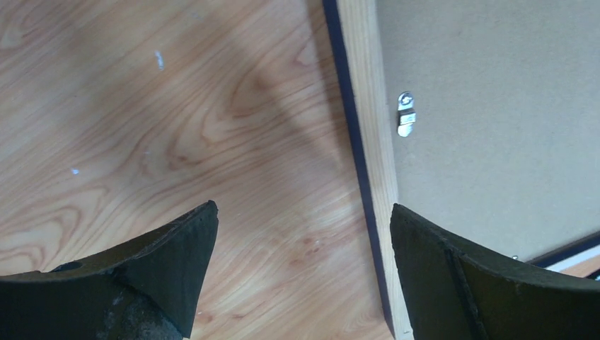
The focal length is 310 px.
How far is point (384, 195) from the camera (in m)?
0.188
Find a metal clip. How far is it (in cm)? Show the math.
Pixel: (407, 115)
Edges: (406, 91), (406, 136)
Size in pixels = 136 - 91 = 45 px
True size: about 2.5 cm
Distance from the camera = focal length * true size / size in pixels = 310 * 2.5 / 45 = 17.2 cm
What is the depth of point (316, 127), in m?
0.157
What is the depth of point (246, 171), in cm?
15.9
